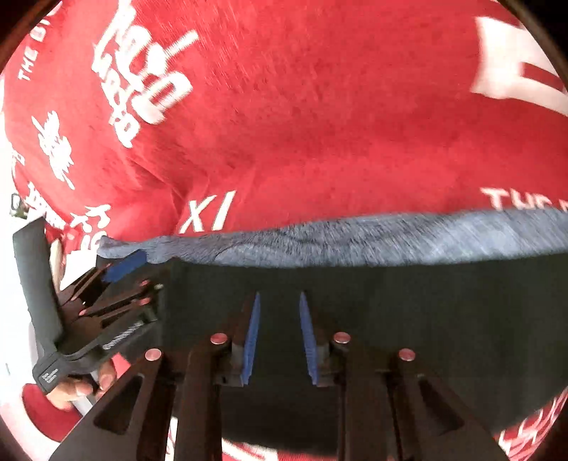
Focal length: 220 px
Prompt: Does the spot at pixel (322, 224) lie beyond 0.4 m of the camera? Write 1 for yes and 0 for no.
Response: 0

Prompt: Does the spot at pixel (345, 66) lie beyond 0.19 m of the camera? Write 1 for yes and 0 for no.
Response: 0

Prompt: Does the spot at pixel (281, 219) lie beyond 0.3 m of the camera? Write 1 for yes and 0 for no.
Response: 0

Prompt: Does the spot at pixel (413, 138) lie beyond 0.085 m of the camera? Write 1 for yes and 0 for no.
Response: 1

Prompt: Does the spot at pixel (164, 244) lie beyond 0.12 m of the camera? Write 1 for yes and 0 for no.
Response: 1

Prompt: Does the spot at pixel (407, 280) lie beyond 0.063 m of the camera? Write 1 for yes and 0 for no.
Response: 1

